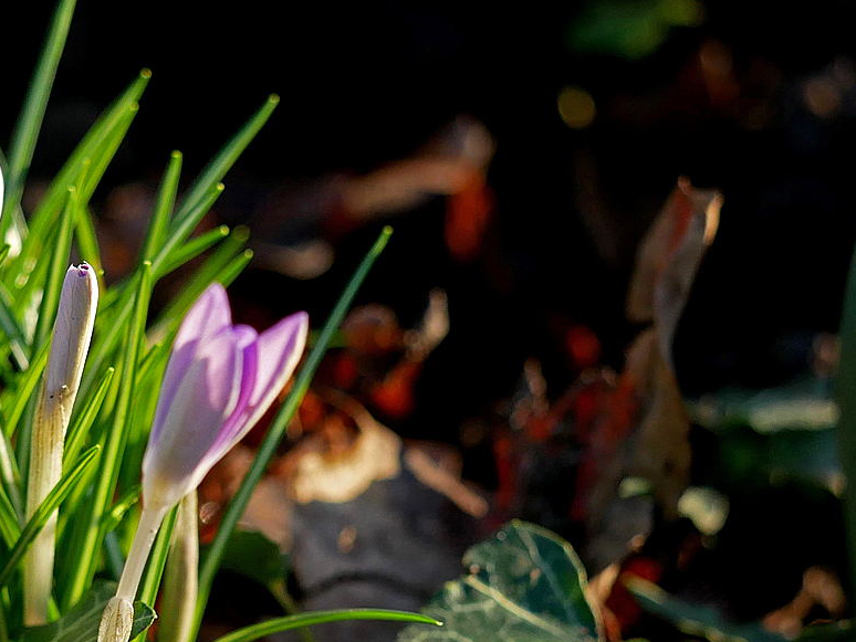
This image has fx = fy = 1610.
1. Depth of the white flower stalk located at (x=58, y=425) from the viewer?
224mm
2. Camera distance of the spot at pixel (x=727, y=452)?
358mm
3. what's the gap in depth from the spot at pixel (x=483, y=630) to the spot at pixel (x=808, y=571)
74mm
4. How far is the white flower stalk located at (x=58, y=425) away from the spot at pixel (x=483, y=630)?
96mm
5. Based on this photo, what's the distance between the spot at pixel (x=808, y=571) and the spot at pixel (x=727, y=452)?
31mm
